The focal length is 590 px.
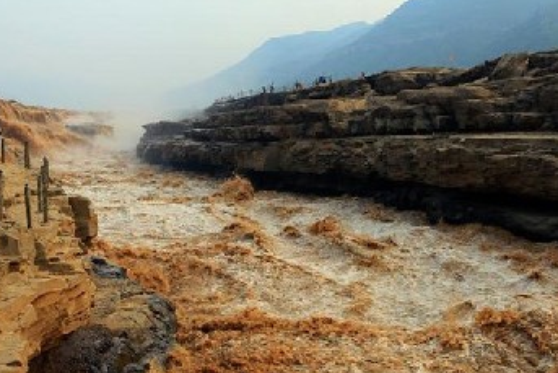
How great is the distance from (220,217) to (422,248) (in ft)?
32.7

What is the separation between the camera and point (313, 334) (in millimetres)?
13944

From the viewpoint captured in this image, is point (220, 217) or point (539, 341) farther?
point (220, 217)

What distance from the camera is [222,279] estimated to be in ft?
59.9

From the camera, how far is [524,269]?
18.8m

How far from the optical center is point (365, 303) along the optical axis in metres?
16.4

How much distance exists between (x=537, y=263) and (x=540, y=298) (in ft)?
12.8

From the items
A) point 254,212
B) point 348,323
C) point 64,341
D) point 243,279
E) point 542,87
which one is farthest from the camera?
point 254,212

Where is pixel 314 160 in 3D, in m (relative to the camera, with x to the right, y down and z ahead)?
(1.98, -1.43, 32.39)

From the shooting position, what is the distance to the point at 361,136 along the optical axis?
31349mm

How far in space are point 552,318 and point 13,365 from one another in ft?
38.5

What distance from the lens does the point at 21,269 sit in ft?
38.2

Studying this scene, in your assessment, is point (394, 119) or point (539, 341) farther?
point (394, 119)

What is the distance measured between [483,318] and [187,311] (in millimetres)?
7545

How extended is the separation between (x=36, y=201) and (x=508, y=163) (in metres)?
16.7

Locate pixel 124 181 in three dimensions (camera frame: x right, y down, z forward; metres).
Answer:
(-10.90, -0.33, 41.52)

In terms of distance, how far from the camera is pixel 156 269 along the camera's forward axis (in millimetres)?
18695

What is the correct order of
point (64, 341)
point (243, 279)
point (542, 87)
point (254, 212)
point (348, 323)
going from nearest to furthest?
point (64, 341) < point (348, 323) < point (243, 279) < point (542, 87) < point (254, 212)

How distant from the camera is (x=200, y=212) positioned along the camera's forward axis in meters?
28.8

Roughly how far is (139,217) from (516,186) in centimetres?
1649

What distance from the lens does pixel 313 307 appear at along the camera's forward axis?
634 inches

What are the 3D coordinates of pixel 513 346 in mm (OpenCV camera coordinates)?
(5296, 3606, 13168)
